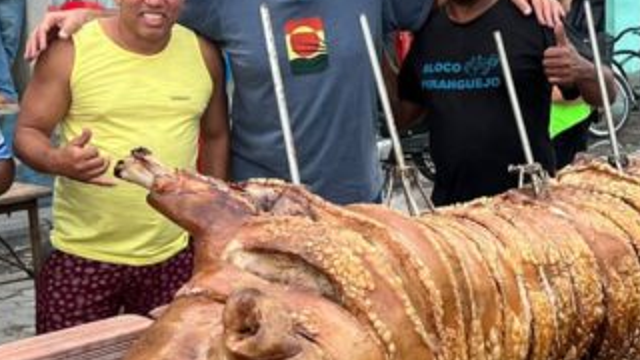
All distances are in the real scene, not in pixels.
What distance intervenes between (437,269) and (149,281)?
6.75 feet

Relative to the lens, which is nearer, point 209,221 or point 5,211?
point 209,221

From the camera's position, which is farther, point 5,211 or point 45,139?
point 5,211

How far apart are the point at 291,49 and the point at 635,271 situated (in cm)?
144

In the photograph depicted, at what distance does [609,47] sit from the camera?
12.2 meters

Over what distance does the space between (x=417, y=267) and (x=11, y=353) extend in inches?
34.5

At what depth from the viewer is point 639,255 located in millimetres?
2028

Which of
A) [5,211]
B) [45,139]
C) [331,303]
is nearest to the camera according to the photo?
[331,303]

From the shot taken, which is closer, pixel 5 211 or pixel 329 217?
pixel 329 217

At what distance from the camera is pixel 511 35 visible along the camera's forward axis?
10.8ft

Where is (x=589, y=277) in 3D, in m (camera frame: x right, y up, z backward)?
(0.46, -0.17, -1.89)

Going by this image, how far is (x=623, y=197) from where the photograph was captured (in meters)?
2.17

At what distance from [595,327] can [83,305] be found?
6.45 feet

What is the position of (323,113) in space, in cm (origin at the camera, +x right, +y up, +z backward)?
(1, 19, -321)

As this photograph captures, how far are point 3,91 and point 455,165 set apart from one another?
5.59m

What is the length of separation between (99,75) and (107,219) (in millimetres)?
437

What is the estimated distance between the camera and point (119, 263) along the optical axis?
11.4 feet

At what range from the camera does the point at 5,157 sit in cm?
349

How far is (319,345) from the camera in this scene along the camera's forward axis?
133 cm

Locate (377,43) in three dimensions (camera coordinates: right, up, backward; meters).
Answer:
(0.17, 0.40, -3.24)

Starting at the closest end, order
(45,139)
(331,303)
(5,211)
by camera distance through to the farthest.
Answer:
(331,303) → (45,139) → (5,211)

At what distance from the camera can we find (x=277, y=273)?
1470 millimetres

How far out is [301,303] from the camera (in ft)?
4.58
